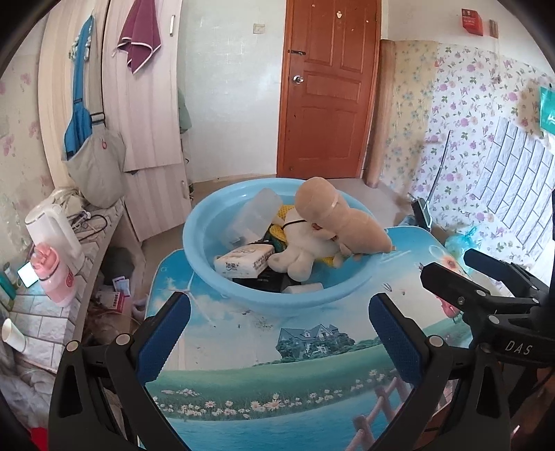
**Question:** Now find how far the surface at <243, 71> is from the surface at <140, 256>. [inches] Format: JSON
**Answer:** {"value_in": 52.8}

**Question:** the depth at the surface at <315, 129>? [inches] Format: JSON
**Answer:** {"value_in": 62.1}

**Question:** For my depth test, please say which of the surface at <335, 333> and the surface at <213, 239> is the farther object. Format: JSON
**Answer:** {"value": "surface at <213, 239>"}

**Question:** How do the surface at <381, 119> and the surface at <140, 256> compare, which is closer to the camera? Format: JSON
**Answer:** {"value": "surface at <140, 256>"}

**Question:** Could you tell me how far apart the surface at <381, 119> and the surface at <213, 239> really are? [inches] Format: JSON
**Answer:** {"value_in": 74.0}

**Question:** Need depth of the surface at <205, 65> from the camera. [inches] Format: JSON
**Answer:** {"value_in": 40.6}

